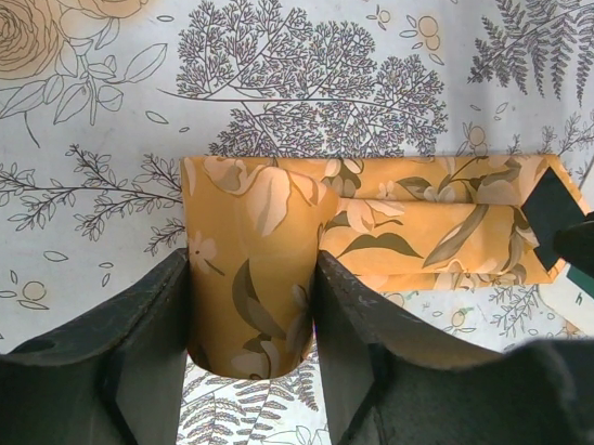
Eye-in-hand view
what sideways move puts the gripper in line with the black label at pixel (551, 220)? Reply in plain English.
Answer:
15.9cm right to line up with the black label at pixel (551, 220).
